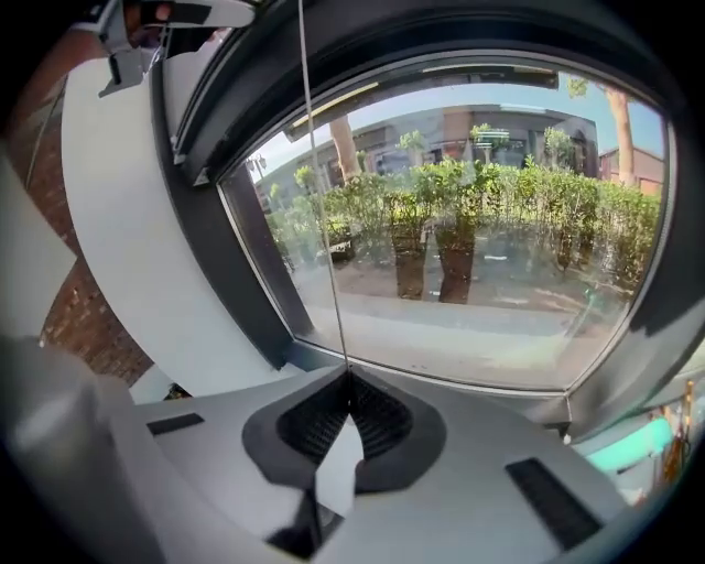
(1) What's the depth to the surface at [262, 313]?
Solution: Approximately 49.6cm
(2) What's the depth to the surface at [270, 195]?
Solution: Approximately 40.3cm
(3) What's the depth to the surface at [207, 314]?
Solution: Approximately 37.8cm
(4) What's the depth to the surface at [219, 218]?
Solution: Approximately 35.5cm
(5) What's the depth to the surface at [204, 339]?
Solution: Approximately 37.1cm
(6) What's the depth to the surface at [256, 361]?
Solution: Approximately 50.8cm
